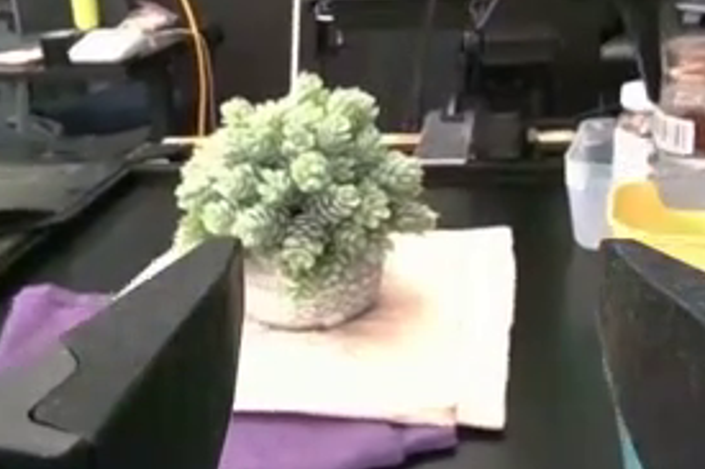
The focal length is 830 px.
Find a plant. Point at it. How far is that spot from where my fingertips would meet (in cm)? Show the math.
Where the fingertips would meet: at (400, 280), depth ≈ 11.0 cm
Plant: at (296, 185), depth ≈ 43.9 cm
Ahead = object depth − fingertip depth = 43.9 − 11.0 = 32.9 cm
Right of the fingertips ≈ -2.4 cm
Down from the fingertips ≈ 0.8 cm
Straight-line distance = √(ahead² + right² + down²) = √(32.9² + (-2.4)² + 0.8²) = 33.0 cm
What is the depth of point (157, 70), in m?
2.543
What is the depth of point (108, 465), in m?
0.063
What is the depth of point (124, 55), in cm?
218.5
